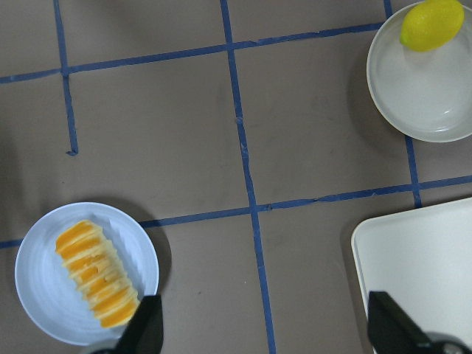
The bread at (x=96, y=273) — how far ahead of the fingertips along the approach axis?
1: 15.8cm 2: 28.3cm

2

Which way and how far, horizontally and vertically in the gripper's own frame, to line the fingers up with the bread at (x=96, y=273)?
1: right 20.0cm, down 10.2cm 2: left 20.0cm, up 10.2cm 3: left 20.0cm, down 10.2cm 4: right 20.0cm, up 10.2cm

3

